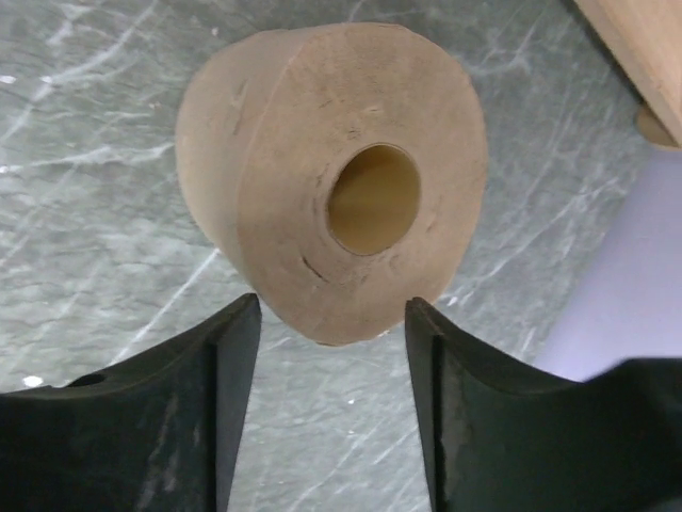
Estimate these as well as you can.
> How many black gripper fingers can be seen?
Two
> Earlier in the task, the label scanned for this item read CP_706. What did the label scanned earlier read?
It read CP_706
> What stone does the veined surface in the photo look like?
Marble
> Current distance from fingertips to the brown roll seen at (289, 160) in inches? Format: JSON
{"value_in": 2.1}
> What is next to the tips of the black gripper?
A brown roll with a hollow centre is next to the tips of the black gripper.
